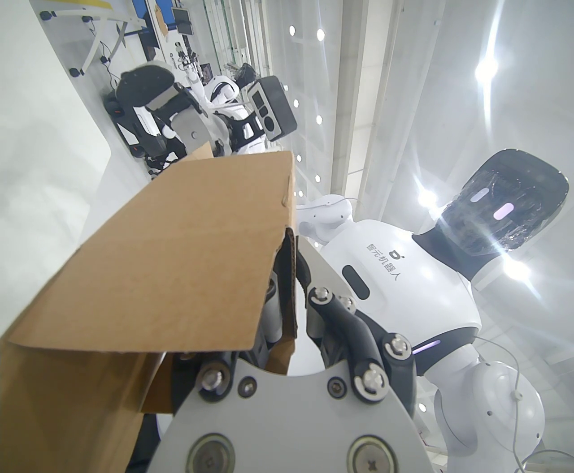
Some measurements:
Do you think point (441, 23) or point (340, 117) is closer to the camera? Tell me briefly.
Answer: The closer one is point (441, 23).
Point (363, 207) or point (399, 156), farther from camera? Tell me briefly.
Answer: Point (363, 207) is farther.
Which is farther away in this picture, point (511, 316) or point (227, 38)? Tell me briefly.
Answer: The farther one is point (227, 38).
